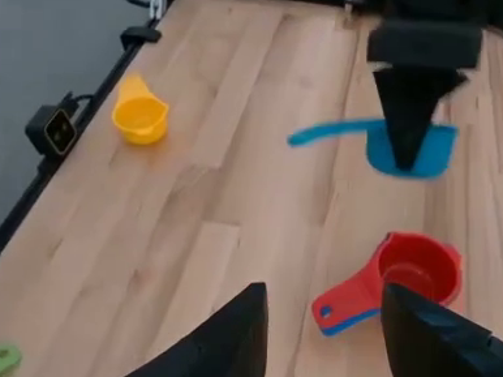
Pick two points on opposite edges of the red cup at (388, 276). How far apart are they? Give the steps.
Physical size ≈ 13.4 cm
Edges: (323, 293), (460, 258)
Apparent size = √((460 - 323)² + (293 - 258)²) = 141 px
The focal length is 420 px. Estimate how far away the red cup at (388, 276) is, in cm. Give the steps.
Depth = focal length × physical size / apparent size = 420 × 13.4 / 141 = 39.9 cm
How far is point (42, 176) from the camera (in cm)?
51.1
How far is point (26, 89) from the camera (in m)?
1.881
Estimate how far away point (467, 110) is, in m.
0.601
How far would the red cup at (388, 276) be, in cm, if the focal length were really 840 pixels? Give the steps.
Depth = focal length × physical size / apparent size = 840 × 13.4 / 141 = 79.8 cm
